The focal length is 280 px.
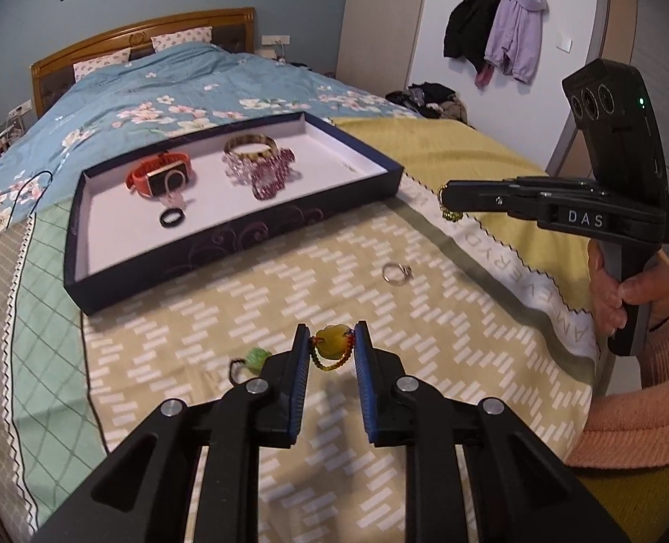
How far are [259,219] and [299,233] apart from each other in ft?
0.131

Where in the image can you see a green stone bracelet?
[254,358]

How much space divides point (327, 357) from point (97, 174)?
0.308 meters

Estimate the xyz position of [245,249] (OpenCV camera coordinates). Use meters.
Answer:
(-0.064, -0.016, 0.199)

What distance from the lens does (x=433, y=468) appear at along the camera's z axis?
0.162 feet

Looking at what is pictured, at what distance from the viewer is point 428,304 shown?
0.614 ft

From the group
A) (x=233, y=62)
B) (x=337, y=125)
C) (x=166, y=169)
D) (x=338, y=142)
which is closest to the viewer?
(x=166, y=169)

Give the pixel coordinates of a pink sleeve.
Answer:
(661, 359)

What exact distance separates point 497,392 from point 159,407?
17.3 cm

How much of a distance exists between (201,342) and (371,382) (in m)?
0.108

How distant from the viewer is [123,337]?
0.136 m

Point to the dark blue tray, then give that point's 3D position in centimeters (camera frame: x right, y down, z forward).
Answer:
(235, 250), at (-7.0, -1.5, 19.3)

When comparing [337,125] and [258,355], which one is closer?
[258,355]

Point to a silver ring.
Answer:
(397, 274)

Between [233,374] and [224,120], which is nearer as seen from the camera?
[233,374]

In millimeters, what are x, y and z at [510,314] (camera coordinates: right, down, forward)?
(135, 35, 188)

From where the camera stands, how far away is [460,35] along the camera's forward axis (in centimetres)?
107.3

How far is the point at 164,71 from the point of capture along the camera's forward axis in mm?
1085

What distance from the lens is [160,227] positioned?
20.2 centimetres

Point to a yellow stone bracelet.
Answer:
(333, 348)

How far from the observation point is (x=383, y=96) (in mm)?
1942

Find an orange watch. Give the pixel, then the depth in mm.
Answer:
(158, 176), 216 mm

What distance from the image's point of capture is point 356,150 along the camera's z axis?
296mm
